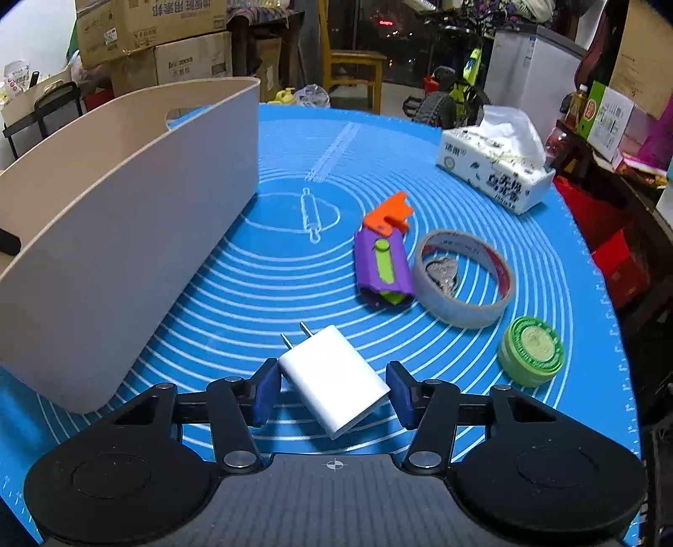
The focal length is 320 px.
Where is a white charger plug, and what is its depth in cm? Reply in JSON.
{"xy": [332, 379], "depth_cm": 13.0}
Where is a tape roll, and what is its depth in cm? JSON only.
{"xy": [463, 278], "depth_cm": 24.1}
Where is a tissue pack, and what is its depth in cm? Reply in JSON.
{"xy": [496, 168], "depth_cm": 30.3}
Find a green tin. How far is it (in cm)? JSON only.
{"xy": [531, 345], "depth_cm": 17.7}
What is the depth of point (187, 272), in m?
0.20
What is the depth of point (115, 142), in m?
0.27
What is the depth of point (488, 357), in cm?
19.3
